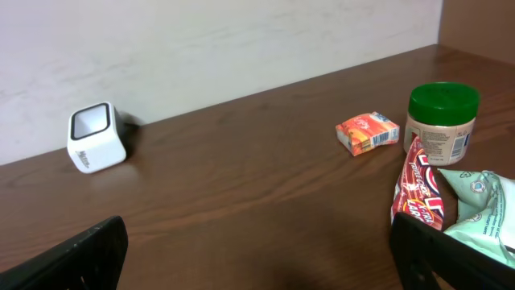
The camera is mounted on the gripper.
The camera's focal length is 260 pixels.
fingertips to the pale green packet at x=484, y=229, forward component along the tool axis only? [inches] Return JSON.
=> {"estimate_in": 3.6}
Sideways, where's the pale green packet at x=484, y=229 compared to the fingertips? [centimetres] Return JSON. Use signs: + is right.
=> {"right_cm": 18.5}
